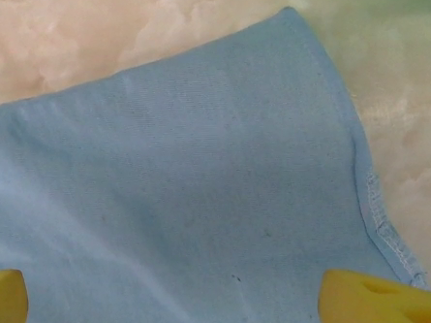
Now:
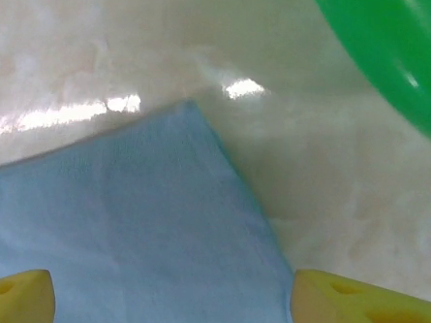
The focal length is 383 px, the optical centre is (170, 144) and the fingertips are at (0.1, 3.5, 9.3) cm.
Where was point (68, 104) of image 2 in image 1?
[194, 22]
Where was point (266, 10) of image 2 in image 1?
out of view
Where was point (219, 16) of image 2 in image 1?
out of view
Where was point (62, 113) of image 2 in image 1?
[189, 29]
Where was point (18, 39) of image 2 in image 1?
out of view
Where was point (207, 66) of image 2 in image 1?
out of view
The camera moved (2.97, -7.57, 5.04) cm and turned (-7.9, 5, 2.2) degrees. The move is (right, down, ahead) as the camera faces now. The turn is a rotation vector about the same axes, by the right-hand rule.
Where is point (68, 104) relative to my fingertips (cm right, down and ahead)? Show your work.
Match in image 1: (194, 22)
Lens distortion: small
Corrected for the turn = (194, 22) rotated by (7.9, -5, -2.2) degrees = (155, -39)
Shift in y = -39 - 104 = -143 px
Pixels from centre = -39 - 144 = -183 px
Depth = (focal length * move down - pixels from centre * move ahead) / shift = (383 * (-7.57) - (-183) * 5.04) / (-143) = (-2899.31 - (-922.32)) / (-143) = -1976.99 / (-143) = 13.8 cm
Right of the camera = (x - centre x) * depth / focal length = (68 - 170) * 13.8 / 383 = -3.7 cm
Down from the camera = (y - centre y) * depth / focal length = (104 - 144) * 13.8 / 383 = -1.4 cm
From the fingertips = (right, down, depth) - fingertips = (-3.7, -1.4, 13.8) - (0.1, 3.5, 9.3) = (-3.8, -4.9, 4.5) cm
Between the fingers? no
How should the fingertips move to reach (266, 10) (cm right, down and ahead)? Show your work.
Match in image 1: out of view, so can't triangulate
Depth by eye ≈ 13.0 cm
Right of the camera = (x - centre x) * depth / focal length = (266 - 170) * 13.0 / 383 = 3.3 cm
Down from the camera = (y - centre y) * depth / focal length = (10 - 144) * 13.0 / 383 = -4.5 cm
From the fingertips = (right, down, depth) - fingertips = (3.3, -4.5, 13.0) - (0.1, 3.5, 9.3) = (3.2, -8.0, 3.7) cm
Between the fingers? no
